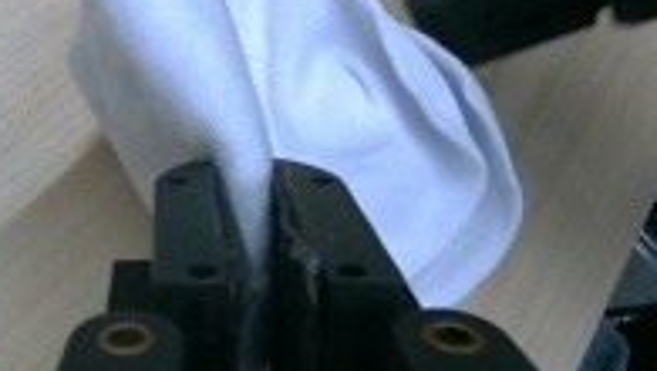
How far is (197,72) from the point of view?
0.097 metres

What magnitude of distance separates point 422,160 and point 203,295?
0.105 m

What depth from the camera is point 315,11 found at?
17.4 centimetres

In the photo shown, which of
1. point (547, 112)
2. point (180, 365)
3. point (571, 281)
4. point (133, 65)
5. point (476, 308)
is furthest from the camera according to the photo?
point (547, 112)

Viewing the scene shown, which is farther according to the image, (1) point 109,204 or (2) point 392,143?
(2) point 392,143

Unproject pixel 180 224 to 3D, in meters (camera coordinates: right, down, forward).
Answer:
(-0.018, 0.005, 0.085)

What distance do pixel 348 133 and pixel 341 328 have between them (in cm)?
9.8

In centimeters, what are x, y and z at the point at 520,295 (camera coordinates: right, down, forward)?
(5.3, 3.1, 22.2)

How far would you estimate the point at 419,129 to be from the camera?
17.6cm

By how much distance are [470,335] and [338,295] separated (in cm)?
1.3

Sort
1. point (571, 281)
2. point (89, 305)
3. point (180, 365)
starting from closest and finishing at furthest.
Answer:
1. point (180, 365)
2. point (89, 305)
3. point (571, 281)

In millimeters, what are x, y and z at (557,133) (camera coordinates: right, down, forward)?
(73, -17, 257)

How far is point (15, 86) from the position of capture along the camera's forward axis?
0.150 meters

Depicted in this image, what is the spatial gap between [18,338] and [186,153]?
0.198ft

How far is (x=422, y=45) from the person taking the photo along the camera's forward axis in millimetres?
180

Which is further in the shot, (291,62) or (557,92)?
(557,92)

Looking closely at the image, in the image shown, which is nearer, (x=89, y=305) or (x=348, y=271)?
(x=348, y=271)

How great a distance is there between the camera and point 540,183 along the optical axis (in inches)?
9.57

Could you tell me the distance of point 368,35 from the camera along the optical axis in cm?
17.5

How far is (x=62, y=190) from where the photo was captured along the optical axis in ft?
0.488

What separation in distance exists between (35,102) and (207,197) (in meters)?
0.080

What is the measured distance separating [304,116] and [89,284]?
6.1cm

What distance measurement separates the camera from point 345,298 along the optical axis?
78 mm
